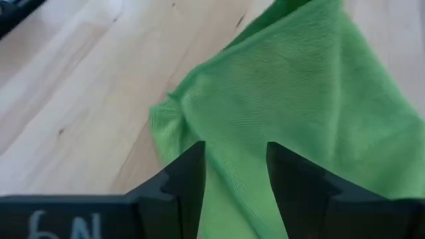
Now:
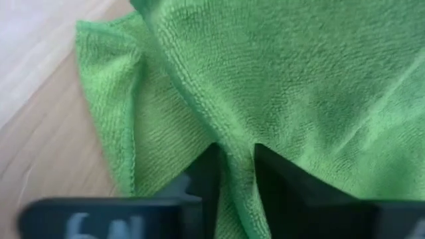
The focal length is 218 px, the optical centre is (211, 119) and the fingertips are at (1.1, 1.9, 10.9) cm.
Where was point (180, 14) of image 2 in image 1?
[193, 102]
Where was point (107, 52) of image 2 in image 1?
[164, 120]
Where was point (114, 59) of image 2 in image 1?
[168, 123]
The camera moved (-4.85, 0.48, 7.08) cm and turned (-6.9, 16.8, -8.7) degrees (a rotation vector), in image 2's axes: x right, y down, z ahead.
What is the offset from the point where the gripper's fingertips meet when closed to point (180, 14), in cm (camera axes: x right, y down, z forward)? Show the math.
Match in image 1: (193, 102)
Lens distortion: small
With the camera's turn undone = (193, 102) rotated by (6.9, -16.8, 8.7) degrees = (130, 65)
Disparity in y = 65 - 14 = 51 px
Pixels from centre = 65 - 119 = -54 px
Depth = (focal length · move down - pixels from centre · move ahead) / disparity = (218 · 0.48 - (-54) · 7.08) / 51 = (104.64 - (-382.32)) / 51 = 486.96 / 51 = 9.5 cm
Right of the camera = (x - centre x) · depth / focal length = (180 - 211) · 9.5 / 218 = -1.4 cm
Down from the camera = (y - centre y) · depth / focal length = (14 - 119) · 9.5 / 218 = -4.6 cm
From the fingertips = (right, down, depth) - fingertips = (-1.4, -4.6, 9.5) - (1.1, 1.9, 10.9) = (-2.5, -6.5, -1.4) cm
Is that point where the fingertips would close? no
